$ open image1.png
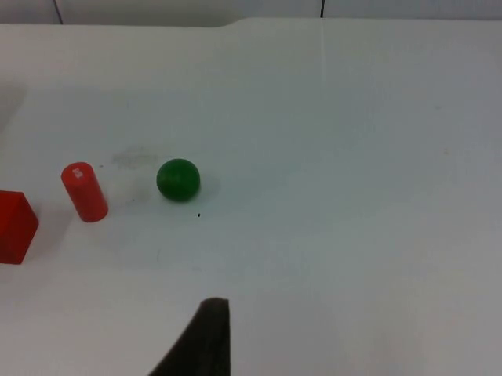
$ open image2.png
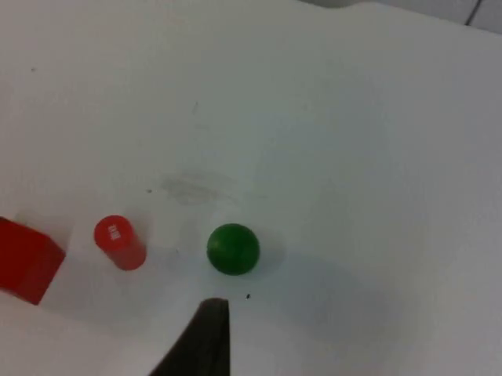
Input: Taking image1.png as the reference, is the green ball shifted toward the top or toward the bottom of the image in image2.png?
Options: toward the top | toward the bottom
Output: toward the bottom
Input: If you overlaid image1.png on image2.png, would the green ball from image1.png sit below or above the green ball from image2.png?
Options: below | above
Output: above
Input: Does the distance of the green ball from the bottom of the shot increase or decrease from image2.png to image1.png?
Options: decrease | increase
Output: increase
